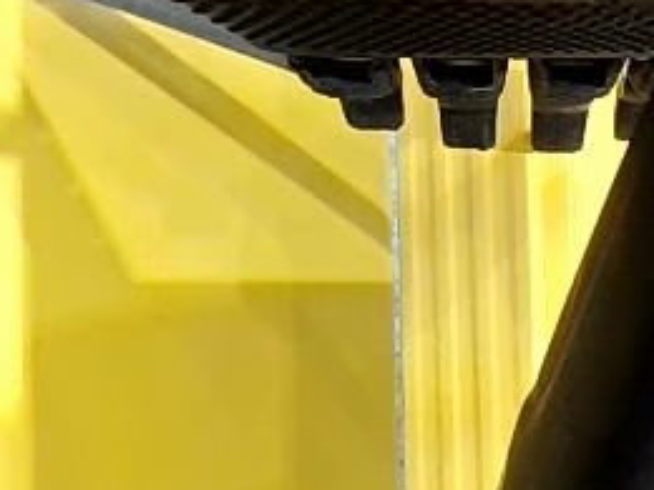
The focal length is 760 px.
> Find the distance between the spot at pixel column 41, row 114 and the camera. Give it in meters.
0.554 m
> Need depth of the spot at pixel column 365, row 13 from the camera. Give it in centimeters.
8.0 cm
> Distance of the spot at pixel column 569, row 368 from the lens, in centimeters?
7.6 cm
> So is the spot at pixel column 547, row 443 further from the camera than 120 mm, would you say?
no
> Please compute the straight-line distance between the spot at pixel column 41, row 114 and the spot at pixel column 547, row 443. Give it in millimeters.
527 mm
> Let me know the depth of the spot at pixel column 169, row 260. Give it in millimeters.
619 mm
